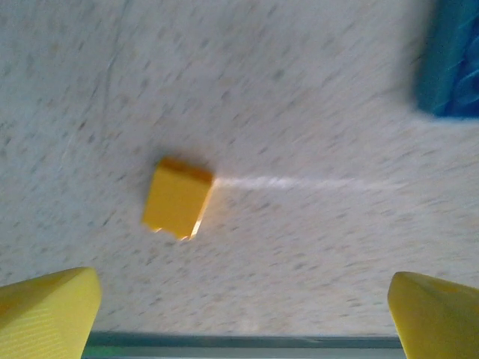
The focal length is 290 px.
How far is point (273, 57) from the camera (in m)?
0.141
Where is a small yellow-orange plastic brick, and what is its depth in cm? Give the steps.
Position in the image: (176, 198)
Endpoints: (166, 231), (189, 162)
Span in pixels = √((189 − 166)² + (231 − 162)²) = 73 px
Physical span ≈ 4.2 cm
Depth = focal length × physical span / span in pixels = 290 × 4.2 / 73 = 16.7 cm
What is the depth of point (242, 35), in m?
0.137
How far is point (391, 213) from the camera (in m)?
0.178
